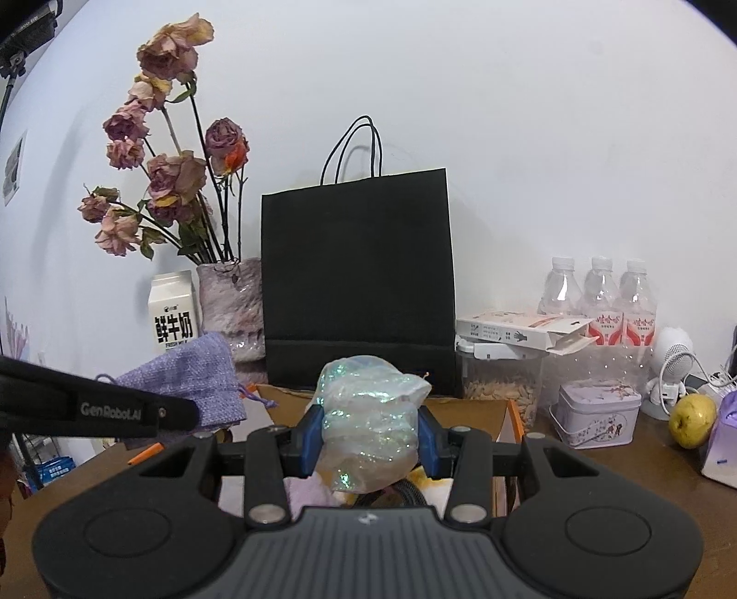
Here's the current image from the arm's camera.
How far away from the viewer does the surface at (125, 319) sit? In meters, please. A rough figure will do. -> 0.70m
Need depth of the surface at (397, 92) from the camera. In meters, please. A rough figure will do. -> 0.43m
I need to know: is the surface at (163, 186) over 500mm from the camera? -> nope
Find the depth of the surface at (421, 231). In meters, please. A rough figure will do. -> 0.36m
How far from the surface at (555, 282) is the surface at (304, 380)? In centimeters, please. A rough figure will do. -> 37cm
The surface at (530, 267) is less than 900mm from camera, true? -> yep
